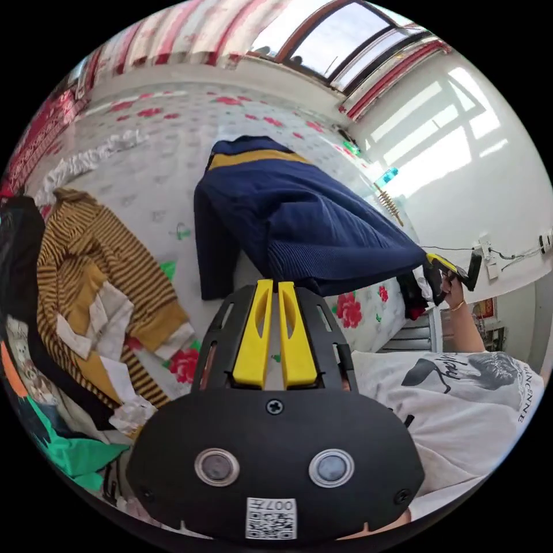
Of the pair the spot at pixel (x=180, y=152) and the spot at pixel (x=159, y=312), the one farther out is the spot at pixel (x=180, y=152).
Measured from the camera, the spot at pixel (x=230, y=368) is 6.2 centimeters away.
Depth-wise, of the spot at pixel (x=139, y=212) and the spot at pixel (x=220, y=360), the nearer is the spot at pixel (x=220, y=360).
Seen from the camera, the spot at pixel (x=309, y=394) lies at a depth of 4.9 centimeters.
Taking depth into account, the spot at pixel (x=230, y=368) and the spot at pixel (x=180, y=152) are 69.4 centimeters apart.
